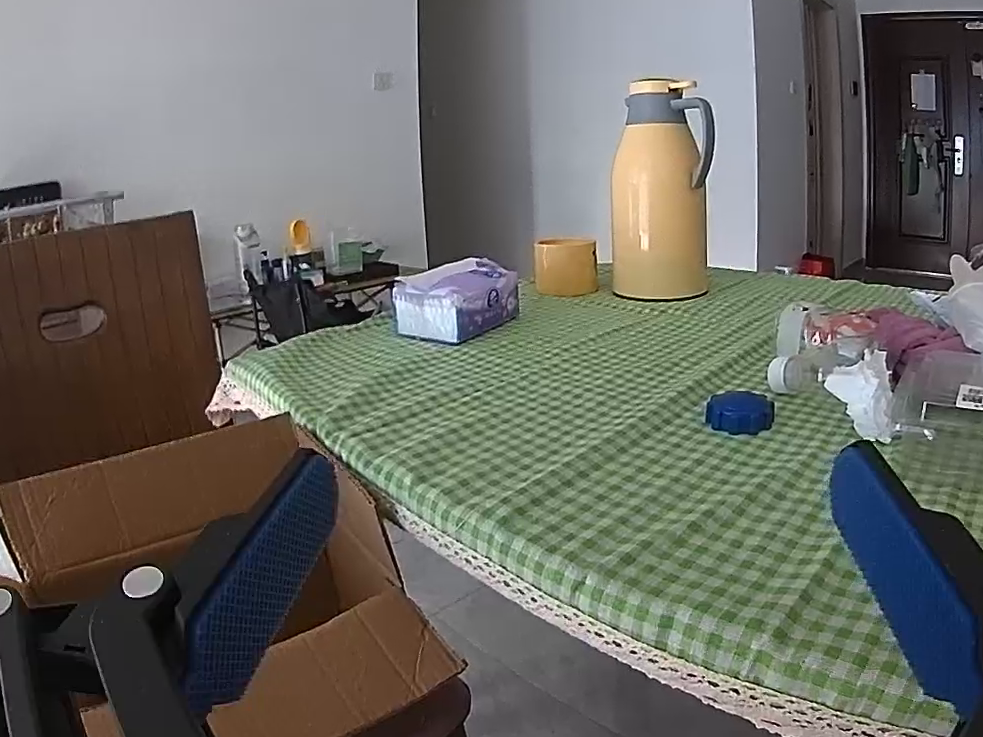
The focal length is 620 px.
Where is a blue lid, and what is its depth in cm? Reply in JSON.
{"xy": [729, 412], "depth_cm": 43.0}
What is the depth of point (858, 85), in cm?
452.1
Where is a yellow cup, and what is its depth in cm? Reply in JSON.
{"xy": [563, 263], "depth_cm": 88.8}
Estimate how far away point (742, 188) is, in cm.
310.5
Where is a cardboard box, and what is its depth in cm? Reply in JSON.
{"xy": [351, 656], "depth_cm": 32.6}
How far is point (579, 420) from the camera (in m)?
0.465
